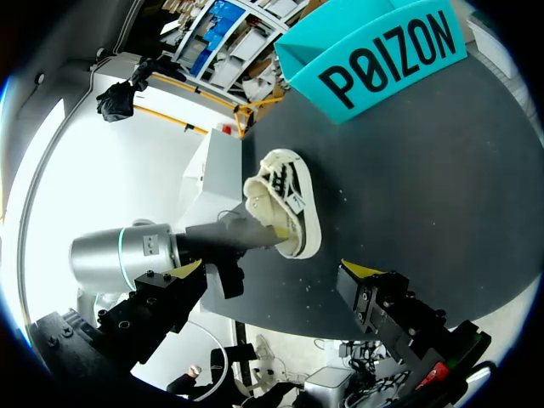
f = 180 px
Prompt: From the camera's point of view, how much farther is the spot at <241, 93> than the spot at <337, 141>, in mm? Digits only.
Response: 2026

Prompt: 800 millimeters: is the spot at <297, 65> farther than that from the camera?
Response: No

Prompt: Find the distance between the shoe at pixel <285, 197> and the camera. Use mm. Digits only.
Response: 312

